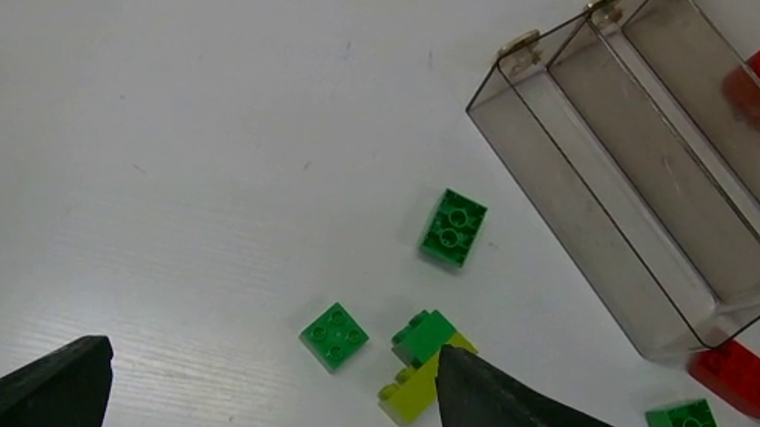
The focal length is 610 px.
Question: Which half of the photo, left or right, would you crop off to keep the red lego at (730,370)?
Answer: left

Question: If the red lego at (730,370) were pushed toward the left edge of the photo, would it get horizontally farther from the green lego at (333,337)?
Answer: no

